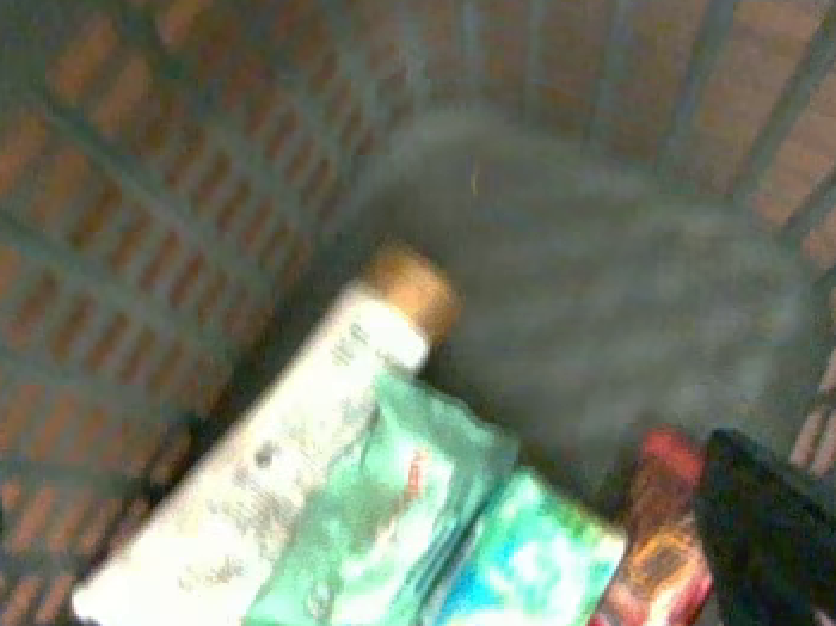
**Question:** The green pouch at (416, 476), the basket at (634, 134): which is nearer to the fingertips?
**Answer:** the green pouch

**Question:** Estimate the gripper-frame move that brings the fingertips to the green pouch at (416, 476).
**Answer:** right: 26 mm, down: 162 mm, forward: 160 mm

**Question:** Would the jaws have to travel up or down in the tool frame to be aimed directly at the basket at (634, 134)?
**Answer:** down

